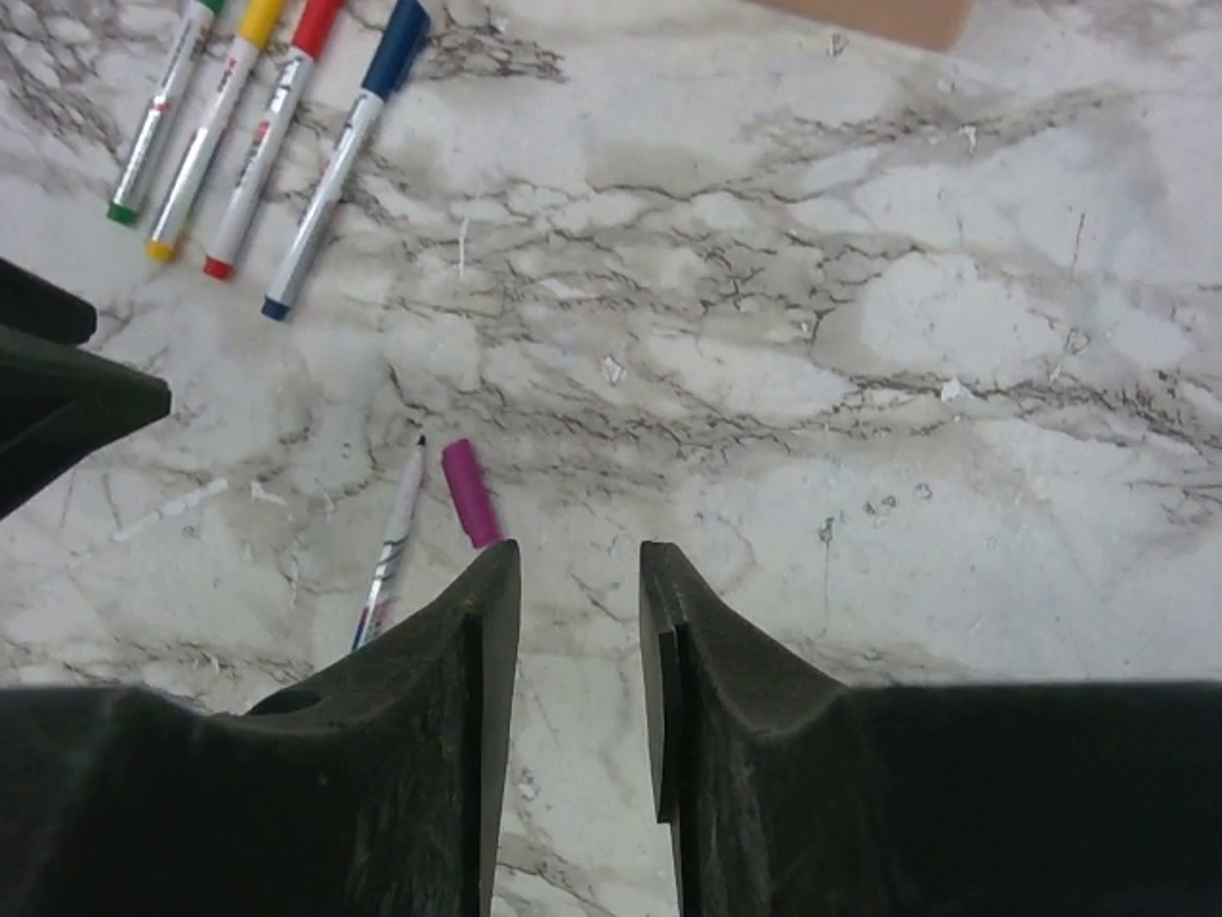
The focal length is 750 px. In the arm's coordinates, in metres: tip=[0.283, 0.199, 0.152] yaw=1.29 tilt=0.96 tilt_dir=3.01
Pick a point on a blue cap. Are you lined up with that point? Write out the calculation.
Blue cap: pixel (405, 33)
Spot straight below the gripper: (667, 534)
Offset right in the image ≈ -0.099 m
Offset up in the image ≈ 0.199 m
Image right, in the arm's axes = (cos(yaw), sin(yaw)) = (cos(1.29), sin(1.29)) = (0.277, 0.961)
Image up, in the arm's axes = (-sin(yaw), cos(yaw)) = (-0.961, 0.277)
Move = offset right × image right + offset up × image up = -0.099 × (0.277, 0.961) + 0.199 × (-0.961, 0.277) = (-0.219, -0.040) m
Goal = tip + move = (0.283, 0.199) + (-0.219, -0.040) = (0.064, 0.159) m
Length of the move = √((-0.219)² + (-0.040)²) = 0.223 m
Lined up (within 0.02 m)? 0.223 ≥ 0.02, so no
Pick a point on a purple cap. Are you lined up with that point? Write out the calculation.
Purple cap: pixel (472, 505)
Spot straight below the gripper: (667, 534)
Offset right in the image ≈ -0.073 m
Offset up in the image ≈ 0.012 m
Image right, in the arm's axes = (cos(yaw), sin(yaw)) = (cos(1.29), sin(1.29)) = (0.277, 0.961)
Image up, in the arm's axes = (-sin(yaw), cos(yaw)) = (-0.961, 0.277)
Move = offset right × image right + offset up × image up = -0.073 × (0.277, 0.961) + 0.012 × (-0.961, 0.277) = (-0.032, -0.067) m
Goal = tip + move = (0.283, 0.199) + (-0.032, -0.067) = (0.251, 0.132) m
Length of the move = √((-0.032)² + (-0.067)²) = 0.074 m
Lined up (within 0.02 m)? 0.074 ≥ 0.02, so no
